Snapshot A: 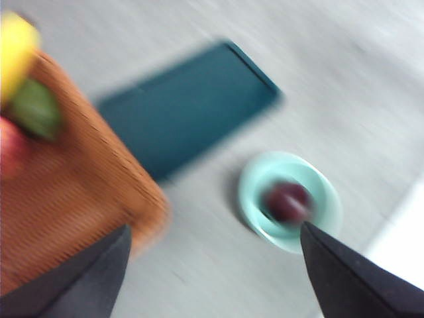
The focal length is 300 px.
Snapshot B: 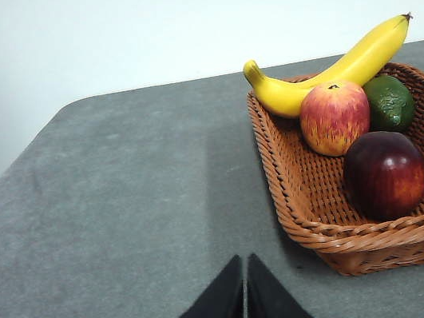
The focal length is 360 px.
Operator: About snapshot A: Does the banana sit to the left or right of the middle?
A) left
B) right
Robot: A
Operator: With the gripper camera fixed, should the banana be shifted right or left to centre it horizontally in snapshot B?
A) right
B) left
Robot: B
